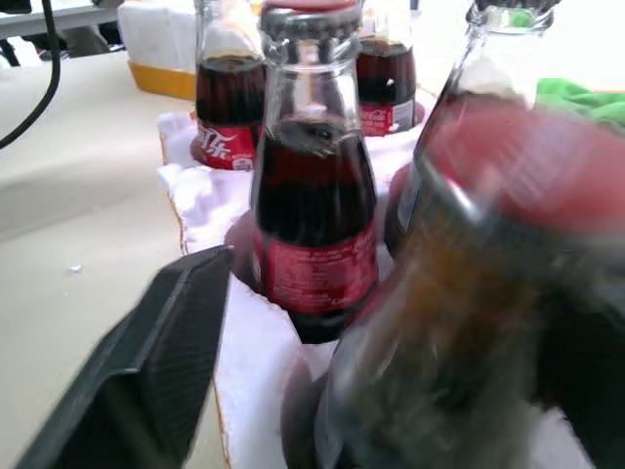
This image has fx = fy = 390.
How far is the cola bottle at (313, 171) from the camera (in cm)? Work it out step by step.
Real size: about 4.2 cm
Edges: (255, 171), (370, 171)
Size in pixels = 370 - 255 = 115 px
Depth = focal length * real size / size in pixels = 390 * 4.2 / 115 = 14.2 cm
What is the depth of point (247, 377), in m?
0.12
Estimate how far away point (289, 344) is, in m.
0.13
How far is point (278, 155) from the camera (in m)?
0.13
